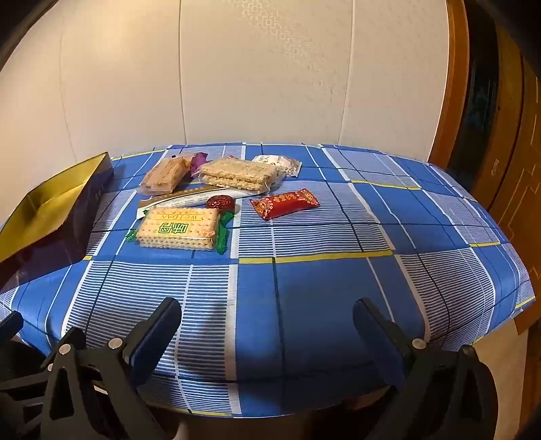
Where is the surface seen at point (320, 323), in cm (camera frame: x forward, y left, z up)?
(14.2, -3.9, -7.8)

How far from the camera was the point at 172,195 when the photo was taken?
25.8 cm

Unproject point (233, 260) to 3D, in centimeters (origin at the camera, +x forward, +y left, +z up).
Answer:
(18.9, 3.5, -3.7)

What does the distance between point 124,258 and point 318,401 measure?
223 mm

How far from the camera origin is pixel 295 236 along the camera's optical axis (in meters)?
0.218

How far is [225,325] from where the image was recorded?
139 millimetres

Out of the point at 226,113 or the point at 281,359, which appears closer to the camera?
the point at 281,359

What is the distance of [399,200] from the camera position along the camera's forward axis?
28.9 cm

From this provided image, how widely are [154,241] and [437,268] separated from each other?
0.318m

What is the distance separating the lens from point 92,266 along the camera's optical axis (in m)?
0.168

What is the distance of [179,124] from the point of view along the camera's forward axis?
43.8 cm

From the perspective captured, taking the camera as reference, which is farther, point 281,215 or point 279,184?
point 279,184

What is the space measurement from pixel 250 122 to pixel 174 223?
35.3 centimetres

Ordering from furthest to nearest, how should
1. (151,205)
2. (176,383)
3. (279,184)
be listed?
(279,184) → (151,205) → (176,383)

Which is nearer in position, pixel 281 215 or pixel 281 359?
pixel 281 359

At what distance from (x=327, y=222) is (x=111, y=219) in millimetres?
289

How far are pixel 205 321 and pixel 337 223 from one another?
0.175 metres

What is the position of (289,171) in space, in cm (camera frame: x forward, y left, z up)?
(31.8, -2.9, 7.5)

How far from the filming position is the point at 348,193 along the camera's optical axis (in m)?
0.293

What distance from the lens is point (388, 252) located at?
7.93 inches

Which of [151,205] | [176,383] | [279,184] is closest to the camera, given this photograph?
[176,383]

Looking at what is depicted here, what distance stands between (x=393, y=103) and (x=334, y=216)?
0.449m

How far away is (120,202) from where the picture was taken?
10.32 inches
